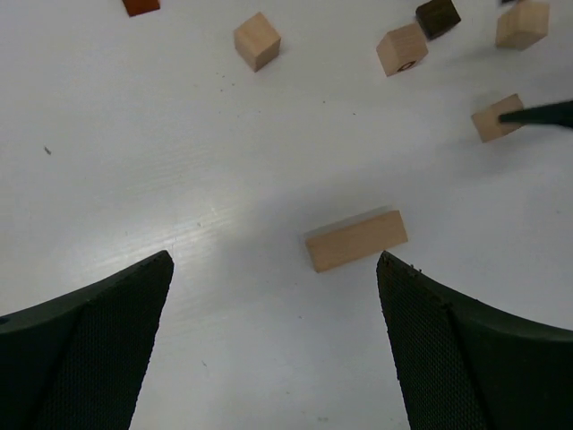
After a horizontal flip of the picture, which one should I tell a viewer is the leftmost, the small orange-tan block at 257,39 or the long pale block at 349,244?
Answer:
The long pale block
Which side of the small orange-tan block at 257,39, right or left in the camera view, faces away from the long pale block at 349,244?
Answer:
Left
